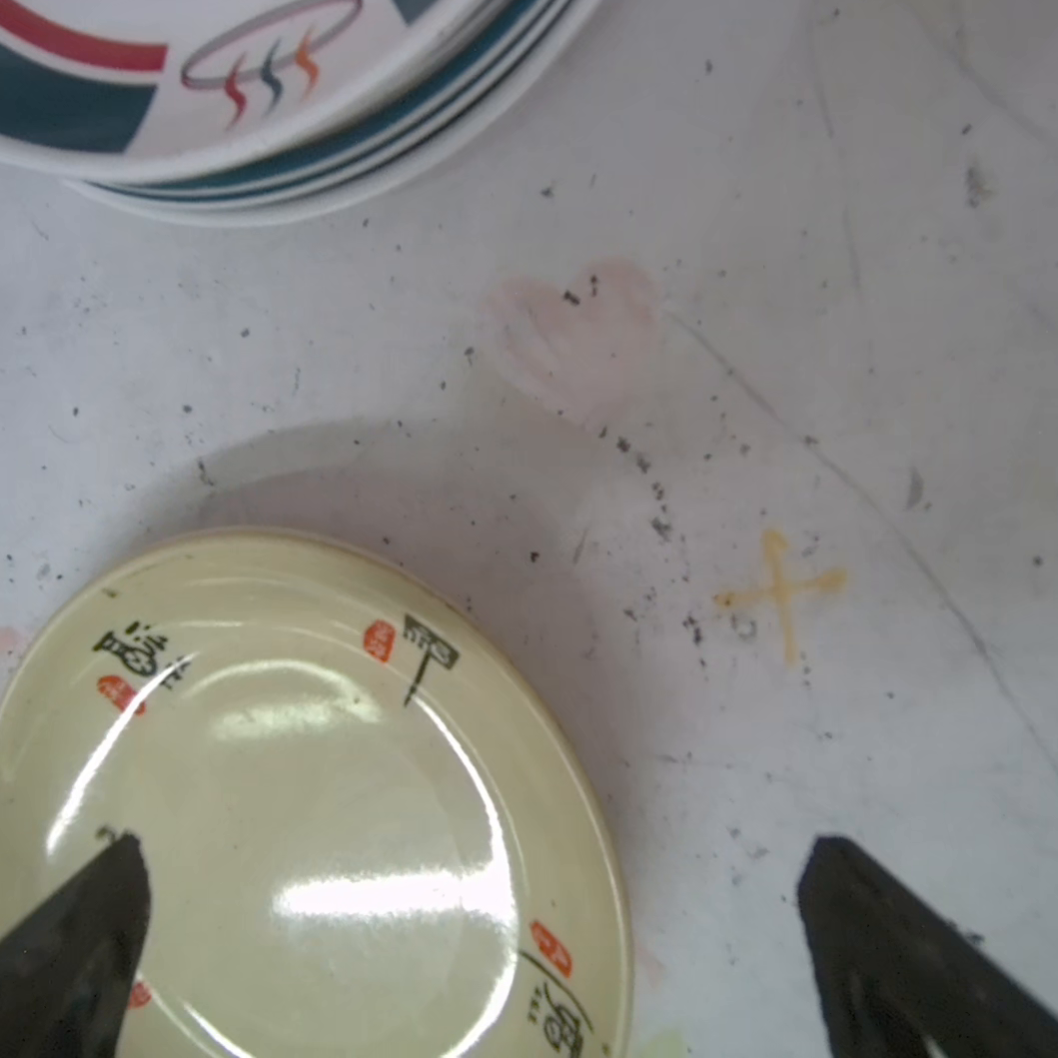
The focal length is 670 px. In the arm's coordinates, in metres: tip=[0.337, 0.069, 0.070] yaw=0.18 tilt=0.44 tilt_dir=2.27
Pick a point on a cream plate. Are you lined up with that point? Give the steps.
Cream plate: pixel (304, 814)
Spot straight below the gripper: (515, 747)
Error right in the image ≈ -0.054 m
Error up in the image ≈ -0.028 m
Image right, in the arm's axes = (cos(yaw), sin(yaw)) = (cos(0.18), sin(0.18)) = (0.984, 0.179)
Image up, in the arm's axes = (-sin(yaw), cos(yaw)) = (-0.179, 0.984)
Move = error right × image right + error up × image up = -0.054 × (0.984, 0.179) + (-0.028) × (-0.179, 0.984) = (-0.048, -0.037) m
New position = tip + move = (0.337, 0.069) + (-0.048, -0.037) = (0.289, 0.032) m
Length of the move = √((-0.048)² + (-0.037)²) = 0.061 m
Lined up (within 0.02 m)? 0.061 ≥ 0.02, so no
